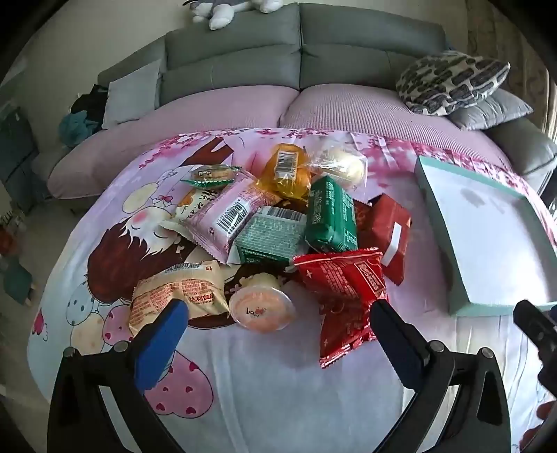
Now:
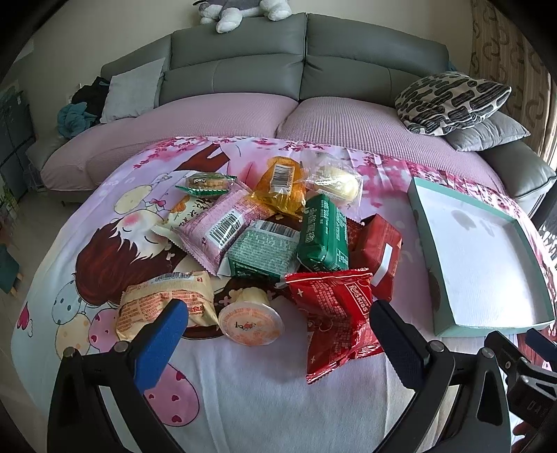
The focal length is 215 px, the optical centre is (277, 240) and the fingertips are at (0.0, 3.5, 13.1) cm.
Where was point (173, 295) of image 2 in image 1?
[183, 284]
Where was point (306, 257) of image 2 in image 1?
[314, 238]
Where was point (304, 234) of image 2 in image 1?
[311, 216]
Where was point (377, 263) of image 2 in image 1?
[387, 242]
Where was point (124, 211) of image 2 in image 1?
[132, 210]
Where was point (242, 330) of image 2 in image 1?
[253, 316]
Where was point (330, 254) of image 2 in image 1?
[338, 234]
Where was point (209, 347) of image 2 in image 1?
[222, 335]
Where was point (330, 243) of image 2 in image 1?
[337, 224]
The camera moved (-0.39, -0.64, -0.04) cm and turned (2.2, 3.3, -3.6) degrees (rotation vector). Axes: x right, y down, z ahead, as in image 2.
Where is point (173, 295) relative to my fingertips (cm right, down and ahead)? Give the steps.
Same point in image 1: (183, 284)
Lens distortion: too large to triangulate
Depth by eye ≈ 14.1 cm
Right of the camera ≈ -7.6 cm
Down from the camera ≈ 4.1 cm
From the fingertips = (right, down, depth) - fingertips = (-7.6, 4.1, 14.1) - (0.0, 3.5, 13.1) = (-7.6, 0.6, 1.0) cm
Would the fingertips close on that exact spot? no
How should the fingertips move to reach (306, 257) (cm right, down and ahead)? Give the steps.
Same point in image 1: (314, 238)
Lens distortion: small
With the camera's turn undone = (314, 238) rotated by (-2.2, -3.3, 3.6) degrees = (301, 248)
Parallax in y = 248 - 257 = -9 px, too small to triangulate
Depth by eye ≈ 16.0 cm
Right of the camera = (x - centre x) · depth / focal length = (306 - 277) · 16.0 / 215 = 2.2 cm
Down from the camera = (y - centre y) · depth / focal length = (257 - 240) · 16.0 / 215 = 1.3 cm
From the fingertips = (right, down, depth) - fingertips = (2.2, 1.3, 16.0) - (0.0, 3.5, 13.1) = (2.2, -2.2, 2.9) cm
Would the fingertips close on that exact spot? no
